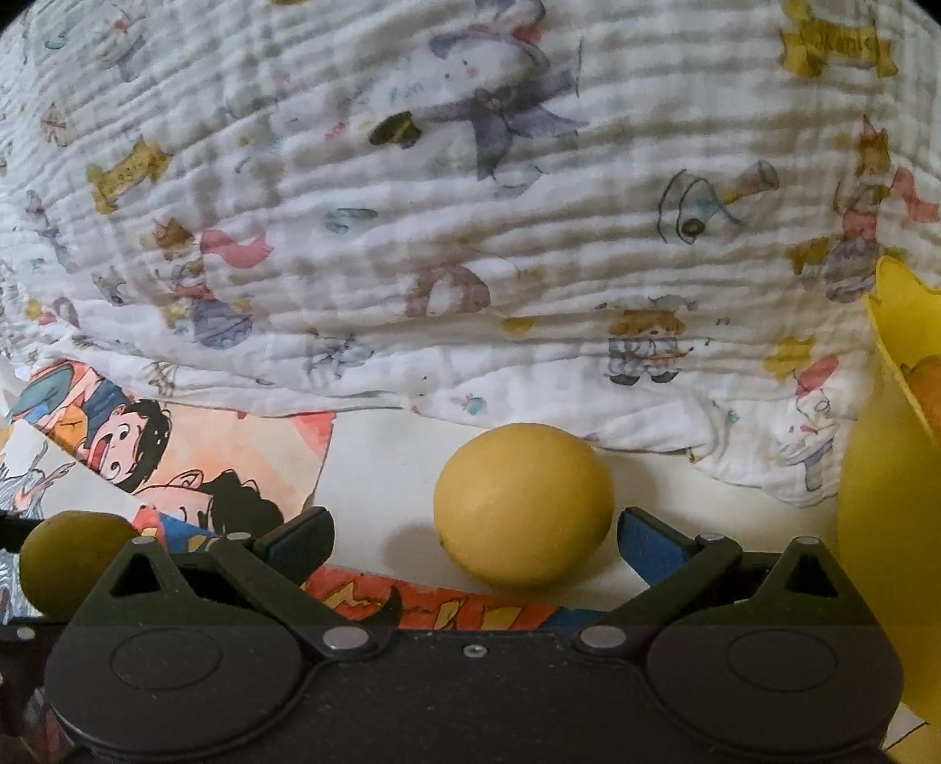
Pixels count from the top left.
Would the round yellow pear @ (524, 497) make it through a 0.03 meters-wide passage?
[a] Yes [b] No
b
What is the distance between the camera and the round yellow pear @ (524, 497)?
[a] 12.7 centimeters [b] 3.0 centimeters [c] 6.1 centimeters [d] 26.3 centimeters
a
